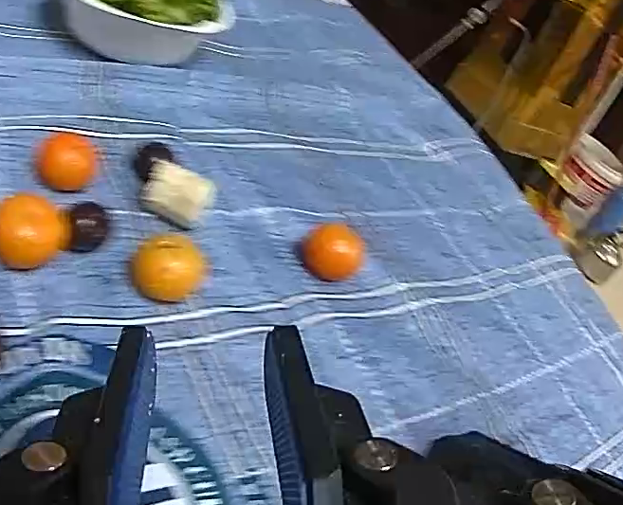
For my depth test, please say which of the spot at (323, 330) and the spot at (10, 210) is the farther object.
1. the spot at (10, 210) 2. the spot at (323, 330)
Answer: 2
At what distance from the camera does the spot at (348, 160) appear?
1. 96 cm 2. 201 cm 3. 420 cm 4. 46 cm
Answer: 4
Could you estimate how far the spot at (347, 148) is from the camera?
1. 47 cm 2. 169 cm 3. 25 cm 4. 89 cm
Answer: 1
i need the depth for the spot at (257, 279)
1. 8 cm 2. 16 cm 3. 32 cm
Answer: 3
